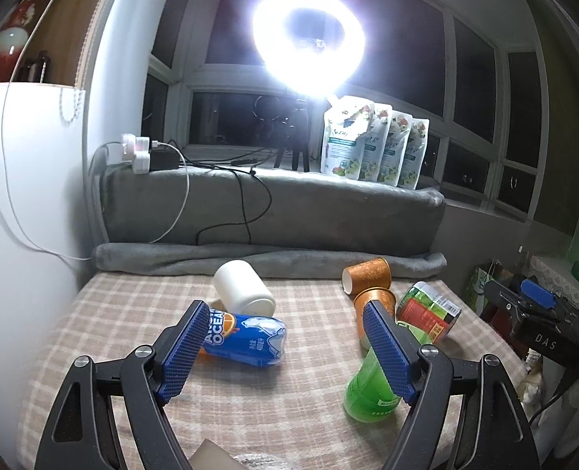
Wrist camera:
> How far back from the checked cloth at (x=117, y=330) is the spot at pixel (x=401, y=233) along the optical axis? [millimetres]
Around 272 mm deeper.
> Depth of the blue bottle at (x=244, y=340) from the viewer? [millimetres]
254 mm or so.
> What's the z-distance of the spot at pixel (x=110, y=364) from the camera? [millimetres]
About 61 mm from the camera.
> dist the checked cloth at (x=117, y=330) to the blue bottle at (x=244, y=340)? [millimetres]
Around 213 mm, point to point.
